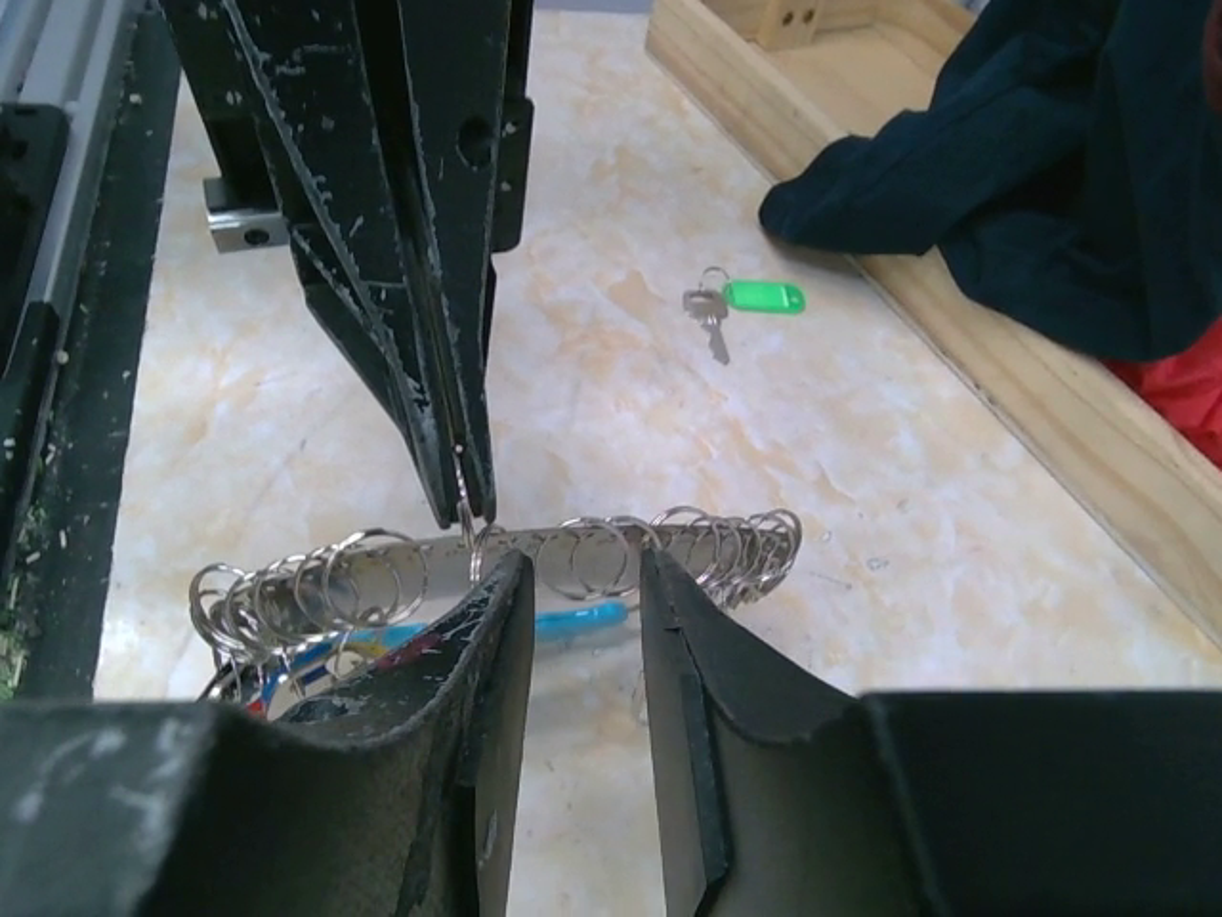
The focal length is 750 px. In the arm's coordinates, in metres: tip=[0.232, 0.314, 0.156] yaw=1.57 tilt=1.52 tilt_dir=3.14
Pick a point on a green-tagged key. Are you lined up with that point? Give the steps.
Green-tagged key: pixel (774, 297)
Where the gripper would land if lowered straight down: (526, 766)
Offset right in the picture: about 0.121 m
Offset up in the picture: about 0.257 m
Picture right, in the arm's axes = (cos(yaw), sin(yaw)) = (cos(1.57), sin(1.57)) = (0.001, 1.000)
Picture up, in the arm's axes = (-sin(yaw), cos(yaw)) = (-1.000, 0.001)
Move = offset right * picture right + offset up * picture up = 0.121 * (0.001, 1.000) + 0.257 * (-1.000, 0.001) = (-0.257, 0.121) m
New position = tip + move = (0.232, 0.314) + (-0.257, 0.121) = (-0.025, 0.435) m
Distance to move = sqrt((-0.257)^2 + 0.121^2) = 0.284 m
Lined up (within 0.02 m)? 0.284 >= 0.02, so no
